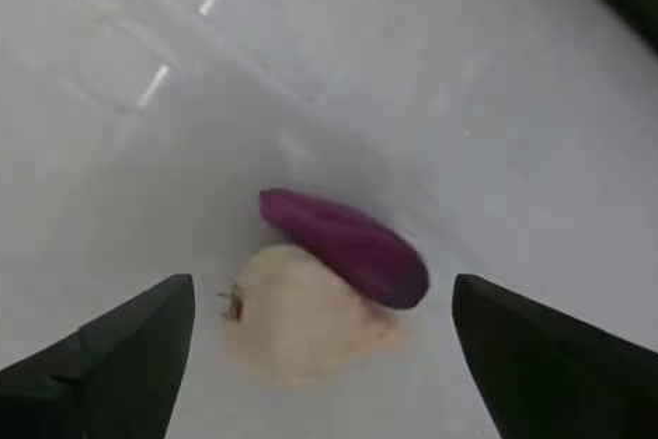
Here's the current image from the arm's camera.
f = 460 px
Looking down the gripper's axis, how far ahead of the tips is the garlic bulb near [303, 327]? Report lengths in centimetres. ~1.4 cm
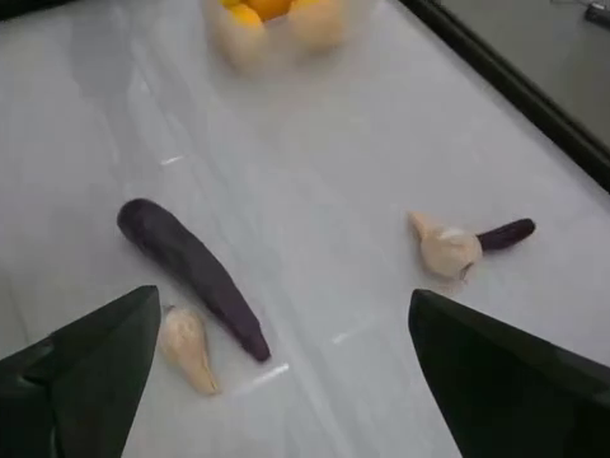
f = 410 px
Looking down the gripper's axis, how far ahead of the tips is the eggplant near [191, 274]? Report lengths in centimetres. ~18.4 cm
